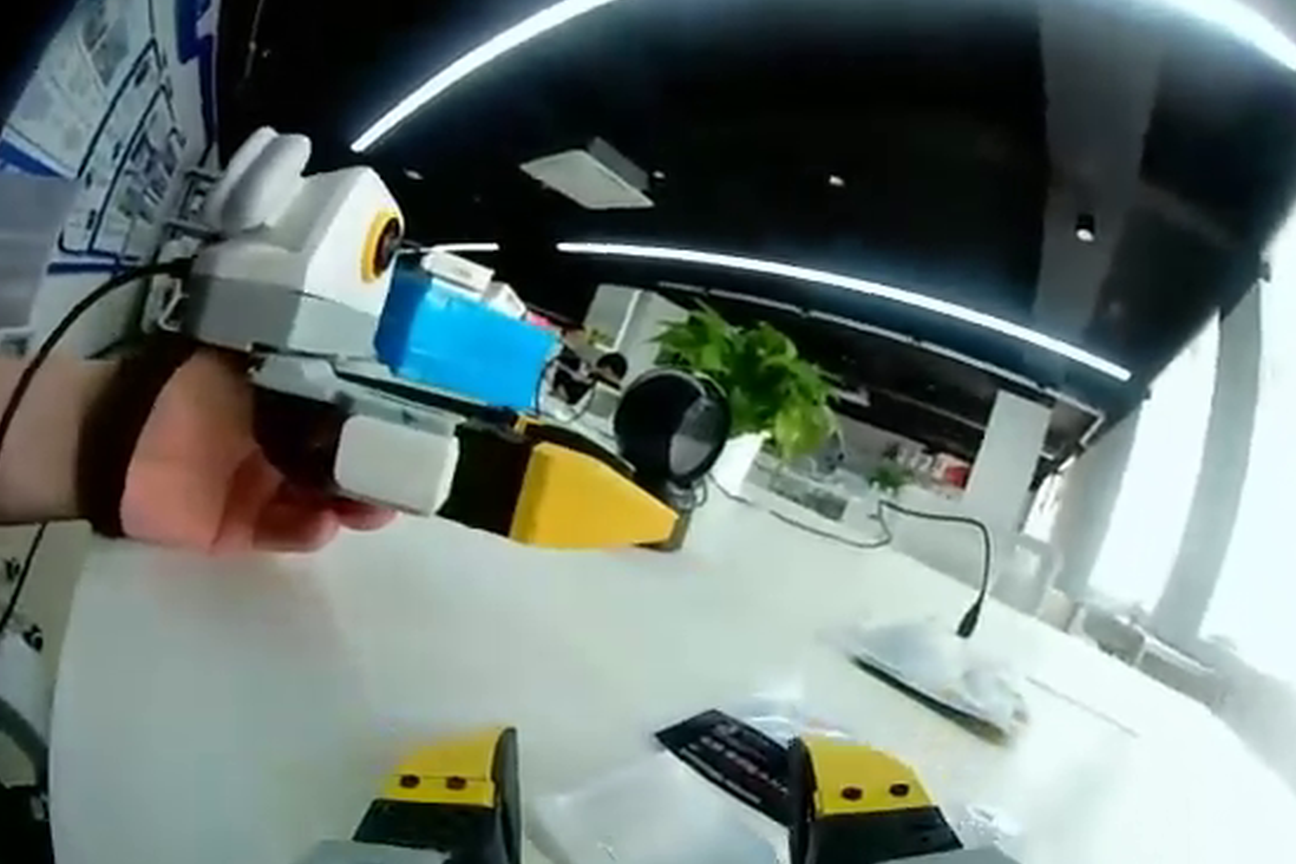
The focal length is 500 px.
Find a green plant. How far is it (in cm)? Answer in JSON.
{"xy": [777, 393], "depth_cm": 82.4}
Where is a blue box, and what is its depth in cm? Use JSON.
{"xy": [442, 338], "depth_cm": 52.7}
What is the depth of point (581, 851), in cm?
10.0
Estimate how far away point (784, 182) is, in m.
2.952
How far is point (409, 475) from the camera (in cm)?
11.8
